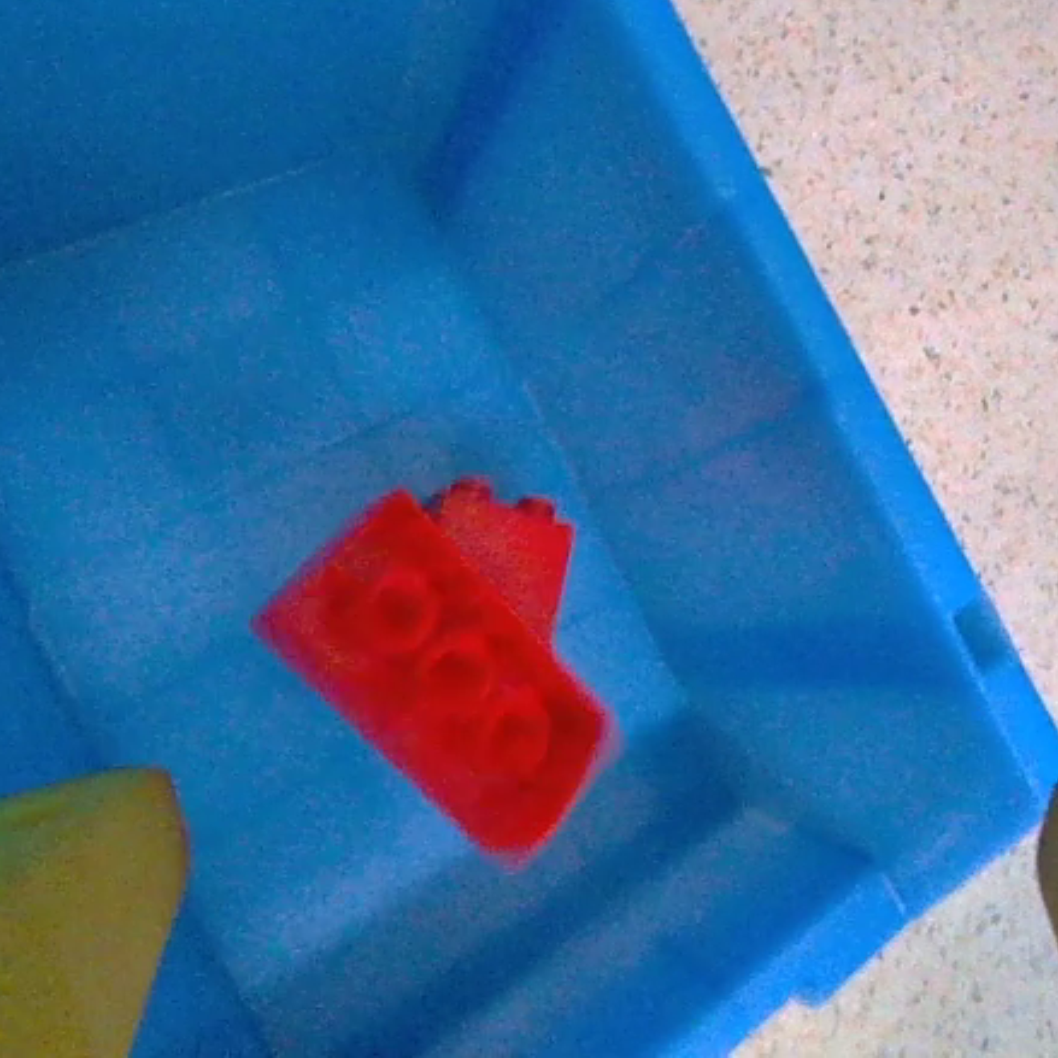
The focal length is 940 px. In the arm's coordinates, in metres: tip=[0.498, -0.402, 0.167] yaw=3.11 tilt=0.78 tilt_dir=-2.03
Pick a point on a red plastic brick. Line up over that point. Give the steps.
Red plastic brick: at (389, 622)
Where the gripper would land: (432, 764)
Error right in the picture ≈ -0.009 m
Error up in the picture ≈ 0.025 m
Picture right, in the arm's axes = (cos(yaw), sin(yaw)) = (cos(3.11), sin(3.11)) = (-1.000, 0.032)
Picture up, in the arm's axes = (-sin(yaw), cos(yaw)) = (-0.032, -1.000)
Move = error right * picture right + error up * picture up = -0.009 * (-1.000, 0.032) + 0.025 * (-0.032, -1.000) = (0.008, -0.025) m
Goal = tip + move = (0.498, -0.402) + (0.008, -0.025) = (0.506, -0.427) m
Distance to move = sqrt(0.008^2 + (-0.025)^2) = 0.026 m
Lined up to begin with (within 0.02 m)? 0.026 >= 0.02, so no
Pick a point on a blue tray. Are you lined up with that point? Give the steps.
Blue tray: at (244, 220)
Where the gripper would land: (432, 764)
Error right in the picture ≈ -0.041 m
Error up in the picture ≈ 0.125 m
Picture right, in the arm's axes = (cos(yaw), sin(yaw)) = (cos(3.11), sin(3.11)) = (-1.000, 0.032)
Picture up, in the arm's axes = (-sin(yaw), cos(yaw)) = (-0.032, -1.000)
Move = error right * picture right + error up * picture up = -0.041 * (-1.000, 0.032) + 0.125 * (-0.032, -1.000) = (0.037, -0.126) m
Goal = tip + move = (0.498, -0.402) + (0.037, -0.126) = (0.535, -0.528) m
Distance to move = sqrt(0.037^2 + (-0.126)^2) = 0.131 m
Lined up (within 0.02 m)? 0.131 >= 0.02, so no
